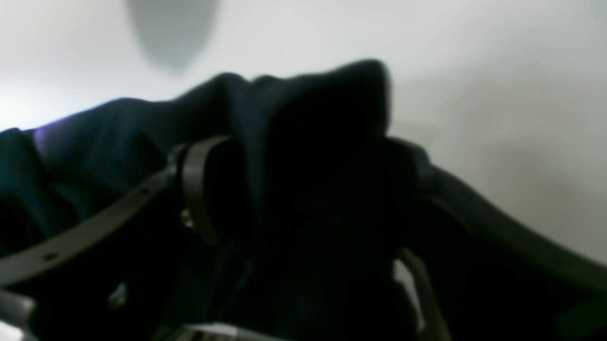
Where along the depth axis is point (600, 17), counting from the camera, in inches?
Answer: Roughly 3.3 in from the viewpoint.
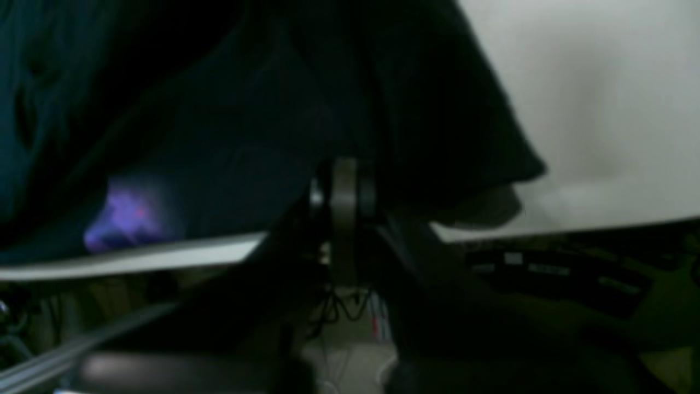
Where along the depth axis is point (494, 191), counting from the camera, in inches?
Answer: Roughly 4.1 in from the viewpoint.
